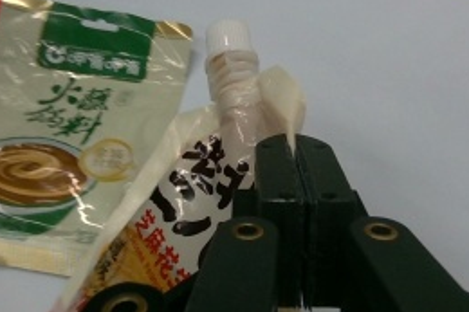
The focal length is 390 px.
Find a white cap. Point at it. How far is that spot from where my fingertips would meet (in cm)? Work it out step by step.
Where the fingertips would meet: at (286, 165), depth ≈ 11.2 cm
White cap: at (228, 38), depth ≈ 17.0 cm
Ahead = object depth − fingertip depth = 17.0 − 11.2 = 5.8 cm
Right of the fingertips ≈ -2.1 cm
Down from the fingertips ≈ -5.1 cm
Distance = √(ahead² + right² + down²) = √(5.8² + (-2.1)² + (-5.1)²) = 8.0 cm
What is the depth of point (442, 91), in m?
0.27
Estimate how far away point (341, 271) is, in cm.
7.9
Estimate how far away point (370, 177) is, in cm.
22.3
